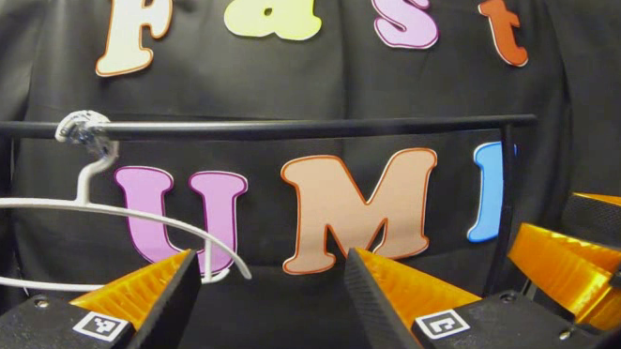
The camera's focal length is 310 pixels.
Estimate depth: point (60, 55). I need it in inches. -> 17.3 inches
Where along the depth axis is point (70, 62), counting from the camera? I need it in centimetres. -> 44.9 centimetres
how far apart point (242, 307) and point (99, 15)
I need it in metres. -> 0.839 metres
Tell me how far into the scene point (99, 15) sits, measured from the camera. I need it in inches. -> 17.9 inches
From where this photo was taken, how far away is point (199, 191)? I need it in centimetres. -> 57.3 centimetres
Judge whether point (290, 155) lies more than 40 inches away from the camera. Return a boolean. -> false
